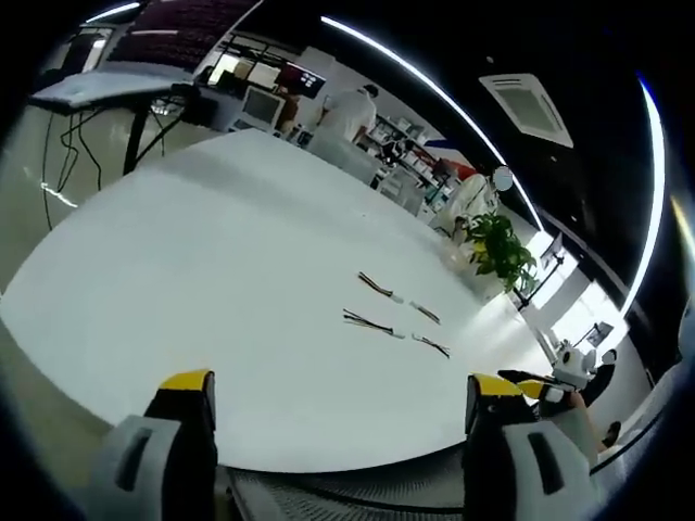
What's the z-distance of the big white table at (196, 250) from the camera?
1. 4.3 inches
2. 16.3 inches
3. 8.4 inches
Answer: 3
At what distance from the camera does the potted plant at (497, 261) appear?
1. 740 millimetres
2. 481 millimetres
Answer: 1
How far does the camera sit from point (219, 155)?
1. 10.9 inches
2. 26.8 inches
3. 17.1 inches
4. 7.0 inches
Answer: 3
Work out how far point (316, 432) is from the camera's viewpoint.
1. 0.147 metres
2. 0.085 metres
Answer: 1
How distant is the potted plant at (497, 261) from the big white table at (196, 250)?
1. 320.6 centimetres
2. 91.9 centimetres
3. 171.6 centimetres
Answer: 2
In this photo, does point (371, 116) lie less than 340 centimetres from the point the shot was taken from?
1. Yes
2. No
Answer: 1
